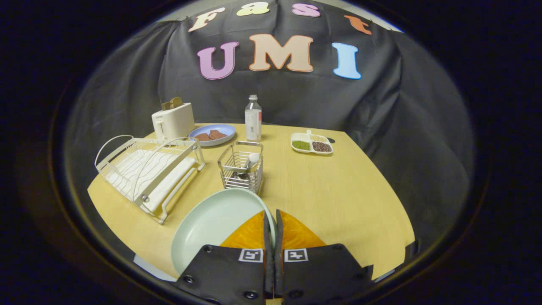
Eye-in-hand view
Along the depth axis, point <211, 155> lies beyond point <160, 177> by 23.8 centimeters.
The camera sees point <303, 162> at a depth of 43.3 centimeters.
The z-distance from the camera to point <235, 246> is 7.3 centimeters.
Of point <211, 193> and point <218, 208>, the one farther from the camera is point <211, 193>.
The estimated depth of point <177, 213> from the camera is 23.6 centimeters.
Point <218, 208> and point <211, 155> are 30.0 centimeters apart.
